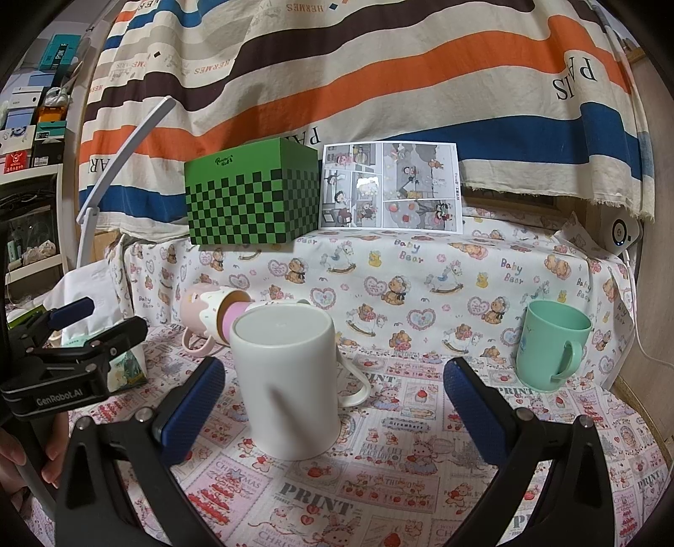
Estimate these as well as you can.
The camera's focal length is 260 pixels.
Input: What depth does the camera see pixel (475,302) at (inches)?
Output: 11.0
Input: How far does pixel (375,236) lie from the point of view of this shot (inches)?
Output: 12.5
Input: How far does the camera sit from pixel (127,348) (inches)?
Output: 4.8
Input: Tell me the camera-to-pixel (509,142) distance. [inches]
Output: 9.9
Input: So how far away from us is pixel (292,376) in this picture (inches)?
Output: 5.9
